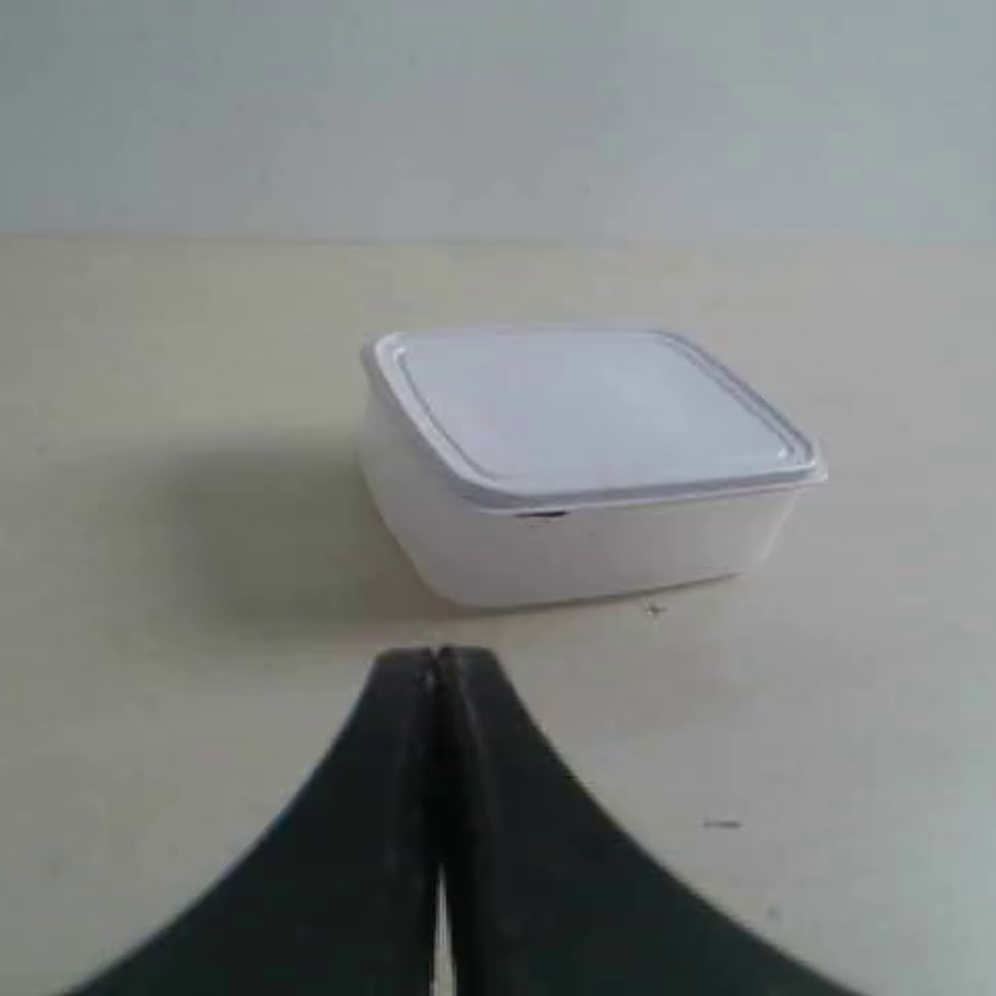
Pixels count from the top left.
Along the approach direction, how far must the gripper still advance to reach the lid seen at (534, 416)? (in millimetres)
306
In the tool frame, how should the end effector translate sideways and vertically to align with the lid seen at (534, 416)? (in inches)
right 1.7, down 2.5
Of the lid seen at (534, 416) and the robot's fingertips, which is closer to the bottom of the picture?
the robot's fingertips
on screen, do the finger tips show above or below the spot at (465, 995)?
above
